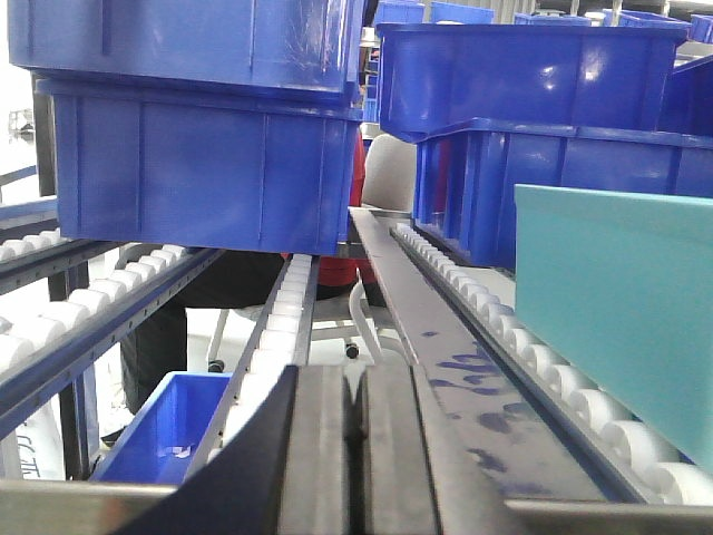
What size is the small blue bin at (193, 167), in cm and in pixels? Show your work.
Real size ≈ 31.5 cm
Edge pixels: (57, 158), (350, 179)
Size in the image = sqrt((350 - 57)^2 + (179 - 158)^2) = 294 px
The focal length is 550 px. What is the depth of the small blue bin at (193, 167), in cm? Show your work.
Depth = focal length * real size / size in the image = 550 * 31.5 / 294 = 58.9 cm
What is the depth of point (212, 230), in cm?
63.0
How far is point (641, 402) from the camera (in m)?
0.27
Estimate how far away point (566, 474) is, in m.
0.24
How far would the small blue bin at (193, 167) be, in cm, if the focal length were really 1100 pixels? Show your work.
Depth = focal length * real size / size in the image = 1100 * 31.5 / 294 = 117.9 cm
